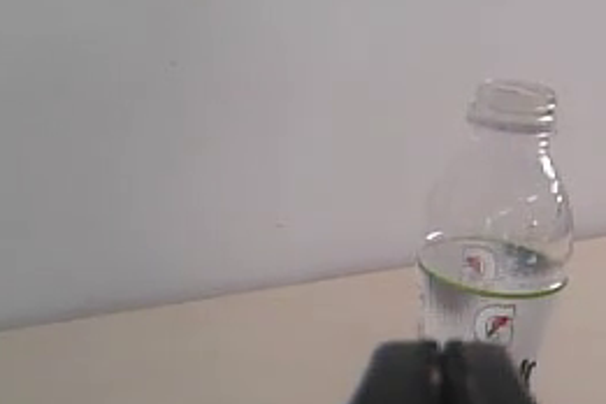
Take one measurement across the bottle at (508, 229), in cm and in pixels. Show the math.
Actual size ≈ 6.8 cm
Edge pixels: (427, 216), (572, 240)
Size in pixels = √((572 − 427)² + (240 − 216)²) = 147 px
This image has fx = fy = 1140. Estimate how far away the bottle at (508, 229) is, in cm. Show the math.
Distance from the camera = focal length × actual size / size in pixels = 1140 × 6.8 / 147 = 52.7 cm
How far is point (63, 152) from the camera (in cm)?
68.3
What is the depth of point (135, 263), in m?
0.739
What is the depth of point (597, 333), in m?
0.762
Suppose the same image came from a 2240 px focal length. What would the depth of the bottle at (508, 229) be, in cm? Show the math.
Distance from the camera = focal length × actual size / size in pixels = 2240 × 6.8 / 147 = 103.6 cm
